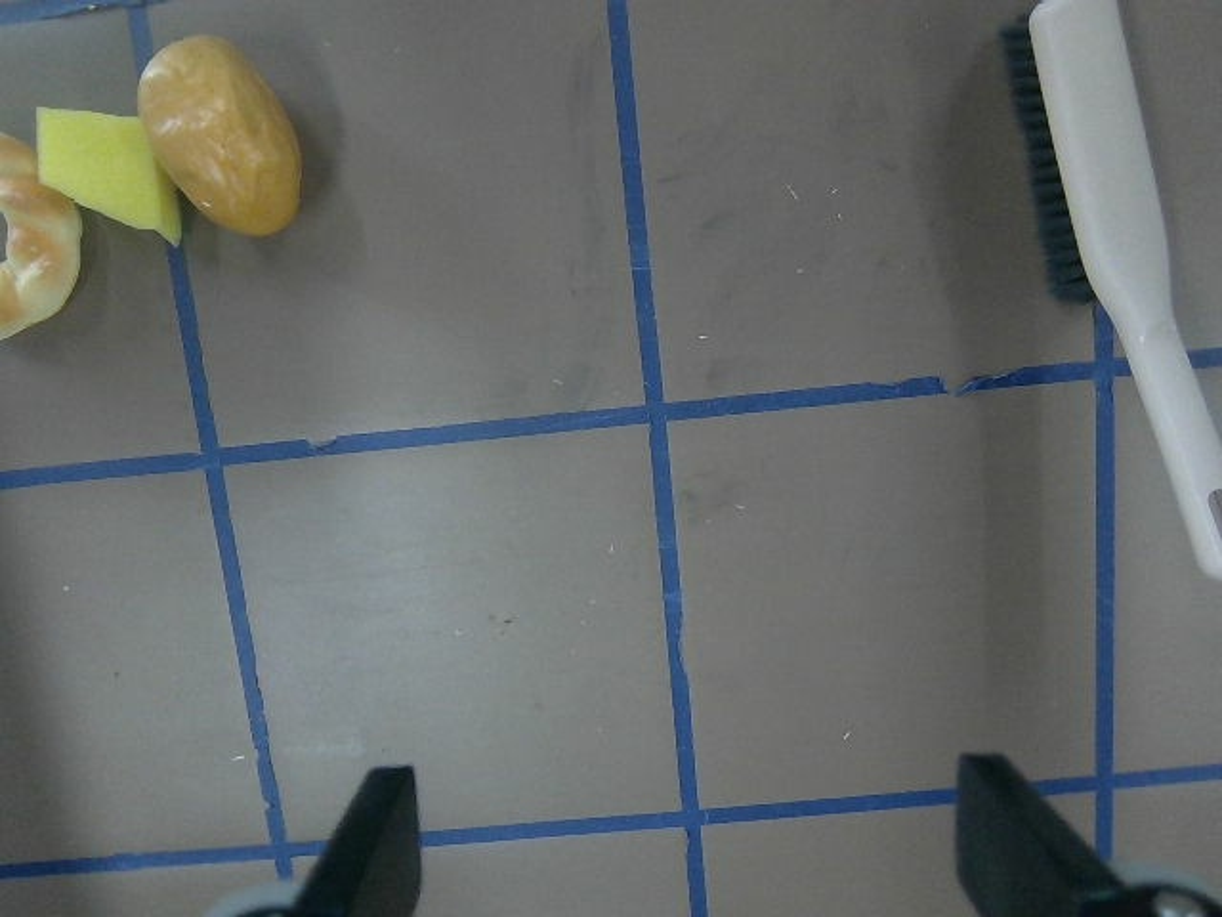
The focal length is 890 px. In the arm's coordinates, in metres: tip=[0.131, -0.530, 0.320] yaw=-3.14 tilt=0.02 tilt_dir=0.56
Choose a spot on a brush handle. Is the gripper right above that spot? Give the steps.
Brush handle: pixel (1165, 377)
Spot straight below the gripper: (652, 499)
Error right in the image ≈ 0.234 m
Error up in the image ≈ 0.062 m
Image right, in the arm's axes = (cos(yaw), sin(yaw)) = (cos(-3.14), sin(-3.14)) = (-1.000, -0.002)
Image up, in the arm's axes = (-sin(yaw), cos(yaw)) = (0.002, -1.000)
Move = error right * image right + error up * image up = 0.234 * (-1.000, -0.002) + 0.062 * (0.002, -1.000) = (-0.234, -0.062) m
Target = tip + move = (0.131, -0.530) + (-0.234, -0.062) = (-0.103, -0.592) m
Distance to move = sqrt((-0.234)^2 + (-0.062)^2) = 0.242 m
Lined up (within 0.02 m)? 0.242 >= 0.02, so no
